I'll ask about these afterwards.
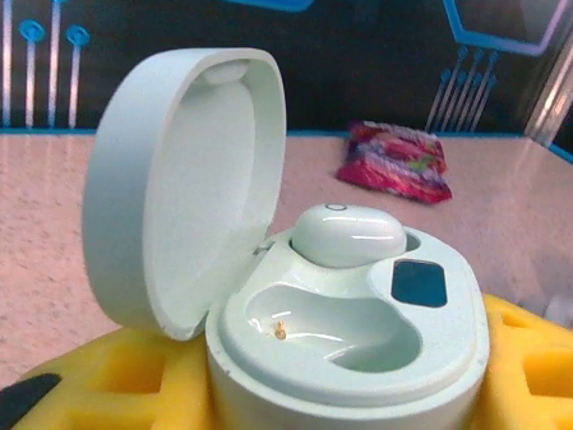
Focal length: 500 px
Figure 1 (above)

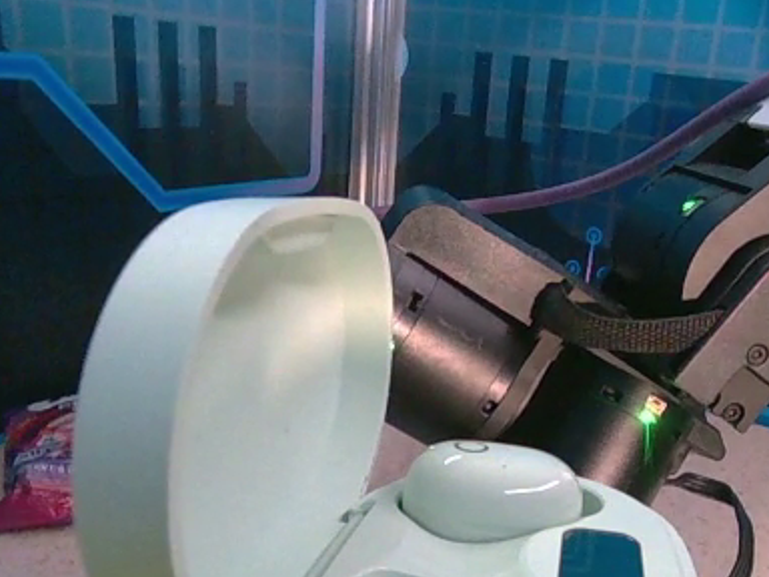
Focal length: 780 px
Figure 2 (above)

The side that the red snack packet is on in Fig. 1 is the right.
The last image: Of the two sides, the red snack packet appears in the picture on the left.
